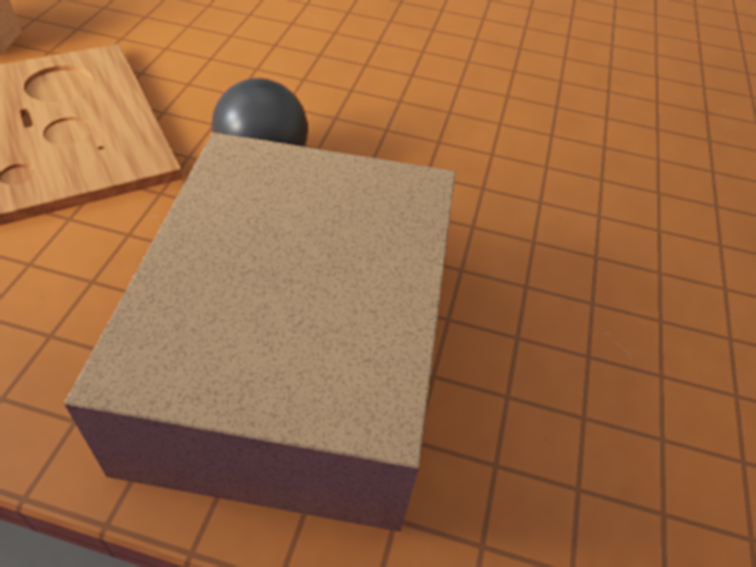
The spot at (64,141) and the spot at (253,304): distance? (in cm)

~26.3 cm

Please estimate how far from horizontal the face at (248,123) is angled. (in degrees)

~50 deg

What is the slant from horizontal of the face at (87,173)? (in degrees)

~0 deg

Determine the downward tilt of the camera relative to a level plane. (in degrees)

~49 deg

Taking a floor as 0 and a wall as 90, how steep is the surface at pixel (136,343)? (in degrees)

~0 deg

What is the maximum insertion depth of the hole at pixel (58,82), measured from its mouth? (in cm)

~0.5 cm

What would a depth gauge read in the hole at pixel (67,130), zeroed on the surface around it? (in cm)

~0.3 cm

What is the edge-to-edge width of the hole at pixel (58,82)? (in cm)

~5.1 cm

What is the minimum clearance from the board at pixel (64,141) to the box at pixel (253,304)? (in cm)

~5.3 cm

